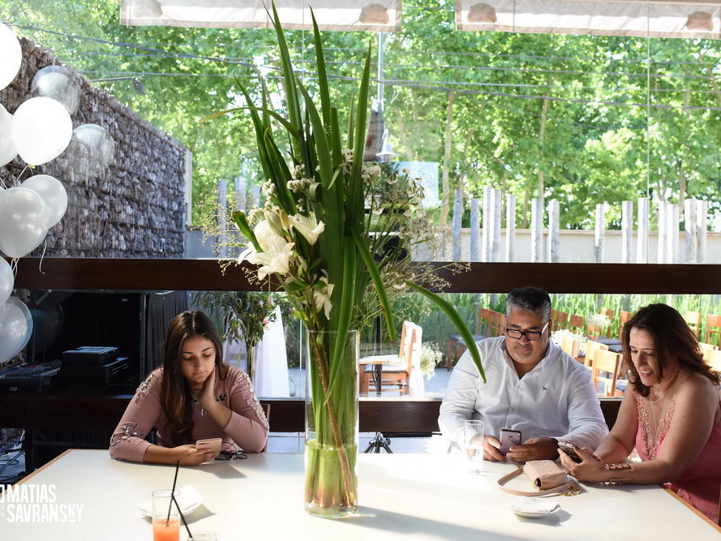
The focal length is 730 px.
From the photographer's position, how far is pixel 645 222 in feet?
13.8

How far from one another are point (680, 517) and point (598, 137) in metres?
2.90

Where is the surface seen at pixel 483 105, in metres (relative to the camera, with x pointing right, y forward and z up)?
(0.73, 4.32, 0.98)

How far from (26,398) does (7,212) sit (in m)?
0.93

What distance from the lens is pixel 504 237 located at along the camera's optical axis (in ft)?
13.4

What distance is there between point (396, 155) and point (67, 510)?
2.87 m

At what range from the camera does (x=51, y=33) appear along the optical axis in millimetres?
4337

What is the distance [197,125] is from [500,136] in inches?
69.5

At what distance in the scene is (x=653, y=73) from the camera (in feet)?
14.2

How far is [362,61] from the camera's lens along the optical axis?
14.0 feet

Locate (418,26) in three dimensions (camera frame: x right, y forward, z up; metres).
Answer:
(0.34, 4.28, 1.44)

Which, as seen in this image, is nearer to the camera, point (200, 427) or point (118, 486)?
point (118, 486)

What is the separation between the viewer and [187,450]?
219 centimetres

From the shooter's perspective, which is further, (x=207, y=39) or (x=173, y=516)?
(x=207, y=39)

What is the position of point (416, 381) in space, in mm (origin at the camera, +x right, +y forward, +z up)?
(283, 3672, -562)

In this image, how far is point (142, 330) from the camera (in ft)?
12.1

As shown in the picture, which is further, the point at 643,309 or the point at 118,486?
the point at 643,309

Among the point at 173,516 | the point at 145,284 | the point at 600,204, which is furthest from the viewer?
the point at 600,204

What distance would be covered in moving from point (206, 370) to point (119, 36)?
8.54 ft

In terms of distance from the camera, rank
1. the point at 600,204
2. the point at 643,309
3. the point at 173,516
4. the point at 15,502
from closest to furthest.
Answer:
the point at 173,516 < the point at 15,502 < the point at 643,309 < the point at 600,204

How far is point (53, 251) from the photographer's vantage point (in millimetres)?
3903

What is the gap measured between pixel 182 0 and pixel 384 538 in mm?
3532

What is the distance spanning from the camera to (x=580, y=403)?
2.80 meters
